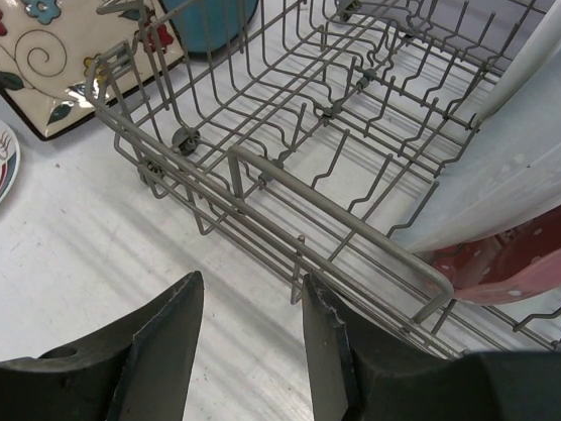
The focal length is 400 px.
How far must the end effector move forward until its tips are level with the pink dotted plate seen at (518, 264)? around 6.7 cm
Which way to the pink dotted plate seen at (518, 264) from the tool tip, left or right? right
